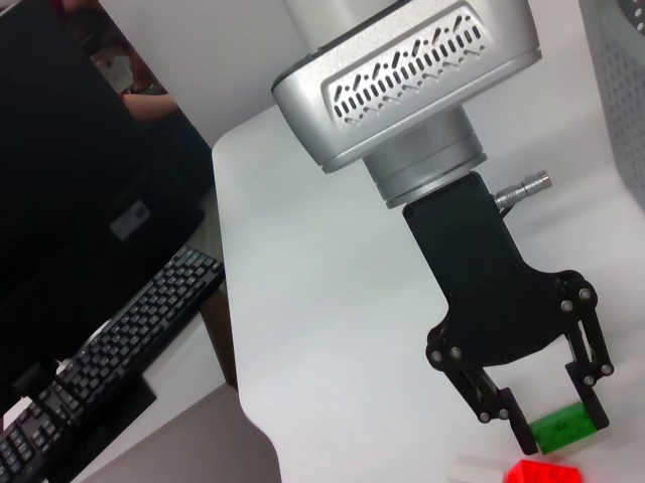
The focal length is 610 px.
the green block, width
Measure in millimeters.
Answer: 19
Measure the green block for me, longest side. Measure in millimeters.
Answer: 30
Any idea how far the dark monitor at column 95, row 211 is from the keyboard at column 119, row 352, in millimeters?
Answer: 234
